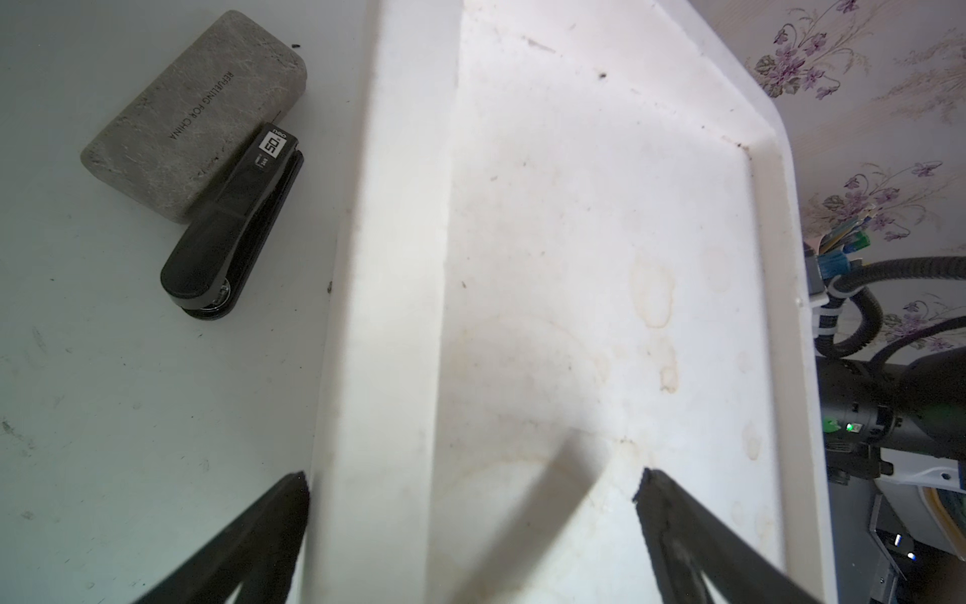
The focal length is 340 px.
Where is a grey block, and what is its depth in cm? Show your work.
Location: (166, 152)
Opposite edges: (127, 194), (271, 35)
Apparent size = √((271 − 127)² + (194 − 35)²) = 215 px
Real size ≈ 16.0 cm
Distance from the camera = focal length × real size ÷ apparent size = 340 × 16.0 ÷ 215 = 25.3 cm
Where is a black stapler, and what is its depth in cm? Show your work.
Location: (213, 258)
Opposite edges: (184, 310), (288, 133)
Apparent size = √((288 − 184)² + (310 − 133)²) = 205 px
Real size ≈ 14.7 cm
Distance from the camera = focal length × real size ÷ apparent size = 340 × 14.7 ÷ 205 = 24.4 cm
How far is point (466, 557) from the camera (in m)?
0.093
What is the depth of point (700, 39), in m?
0.127
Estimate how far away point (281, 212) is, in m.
0.297
